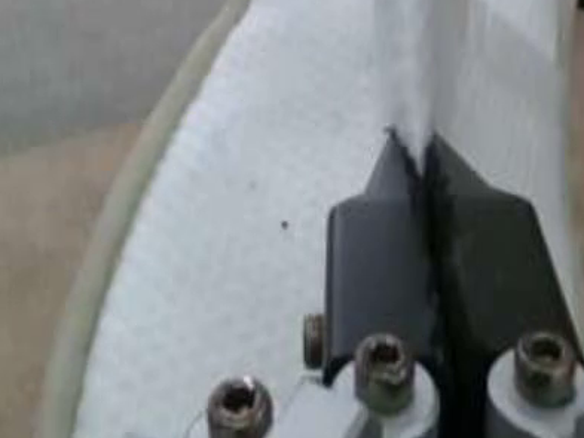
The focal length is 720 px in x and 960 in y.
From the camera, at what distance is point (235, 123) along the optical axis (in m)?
0.164

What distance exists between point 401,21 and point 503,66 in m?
0.040

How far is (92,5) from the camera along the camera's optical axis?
143.0 centimetres

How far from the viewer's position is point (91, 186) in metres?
0.886

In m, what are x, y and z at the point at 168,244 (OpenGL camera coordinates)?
(-0.025, -0.004, -0.155)

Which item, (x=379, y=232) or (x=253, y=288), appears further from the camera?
(x=253, y=288)

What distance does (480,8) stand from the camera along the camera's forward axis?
187 mm

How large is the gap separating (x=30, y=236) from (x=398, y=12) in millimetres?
715

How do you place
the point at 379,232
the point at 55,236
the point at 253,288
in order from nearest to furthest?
1. the point at 379,232
2. the point at 253,288
3. the point at 55,236

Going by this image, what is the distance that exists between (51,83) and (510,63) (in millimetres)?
1054

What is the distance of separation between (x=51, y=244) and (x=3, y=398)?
7.68 inches

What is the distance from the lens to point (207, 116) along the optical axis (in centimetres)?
16.5

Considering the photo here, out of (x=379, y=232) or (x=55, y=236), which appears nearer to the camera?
(x=379, y=232)

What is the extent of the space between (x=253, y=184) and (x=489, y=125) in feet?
0.192

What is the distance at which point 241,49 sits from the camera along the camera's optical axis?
172 millimetres

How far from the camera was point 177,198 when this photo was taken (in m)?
0.158

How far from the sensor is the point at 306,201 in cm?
15.7

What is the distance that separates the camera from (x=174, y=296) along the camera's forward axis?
151 mm

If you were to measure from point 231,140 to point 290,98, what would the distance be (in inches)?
0.62

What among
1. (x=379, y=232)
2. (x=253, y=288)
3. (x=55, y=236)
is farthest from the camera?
(x=55, y=236)

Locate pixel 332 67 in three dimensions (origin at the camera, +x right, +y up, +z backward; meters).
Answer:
(0.010, 0.027, -0.169)

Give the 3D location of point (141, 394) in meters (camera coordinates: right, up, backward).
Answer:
(-0.029, -0.025, -0.145)
